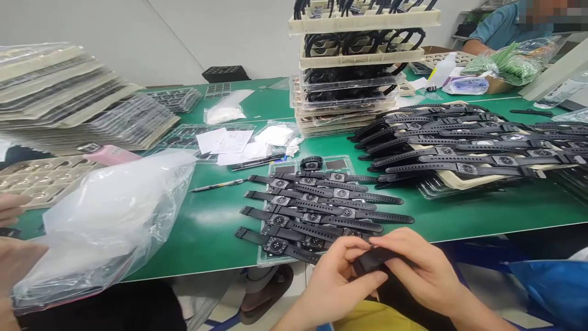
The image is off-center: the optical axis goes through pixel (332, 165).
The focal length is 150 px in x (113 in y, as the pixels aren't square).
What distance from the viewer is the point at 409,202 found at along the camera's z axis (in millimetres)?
352

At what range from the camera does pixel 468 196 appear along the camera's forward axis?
1.256 feet

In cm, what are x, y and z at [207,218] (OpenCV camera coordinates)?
(-29.1, 16.3, 33.9)

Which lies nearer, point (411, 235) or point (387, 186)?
point (411, 235)

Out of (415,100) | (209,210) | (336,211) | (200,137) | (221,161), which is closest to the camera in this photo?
(336,211)

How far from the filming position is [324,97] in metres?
0.366

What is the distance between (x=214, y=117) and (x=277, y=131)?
0.298 m

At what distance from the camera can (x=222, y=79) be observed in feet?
5.115

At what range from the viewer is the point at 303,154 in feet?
1.528

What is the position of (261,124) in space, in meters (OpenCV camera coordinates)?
(-0.270, -0.205, 0.555)

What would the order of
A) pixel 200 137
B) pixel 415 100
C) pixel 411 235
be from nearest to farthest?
pixel 411 235
pixel 200 137
pixel 415 100

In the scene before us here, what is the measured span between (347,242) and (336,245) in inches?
0.68

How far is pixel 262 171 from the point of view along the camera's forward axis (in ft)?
1.332

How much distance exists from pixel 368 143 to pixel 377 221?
299mm

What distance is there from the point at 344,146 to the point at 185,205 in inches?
19.02

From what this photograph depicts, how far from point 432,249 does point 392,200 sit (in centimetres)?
15.2

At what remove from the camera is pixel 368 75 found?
0.341 m

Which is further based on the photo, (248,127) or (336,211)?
(248,127)

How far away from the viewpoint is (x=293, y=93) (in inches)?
16.57

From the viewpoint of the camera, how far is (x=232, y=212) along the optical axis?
1.115ft

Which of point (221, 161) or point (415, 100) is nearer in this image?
point (221, 161)

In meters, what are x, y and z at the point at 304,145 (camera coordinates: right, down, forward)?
(-0.091, -0.089, 0.491)

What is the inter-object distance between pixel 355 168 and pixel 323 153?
12.4 centimetres
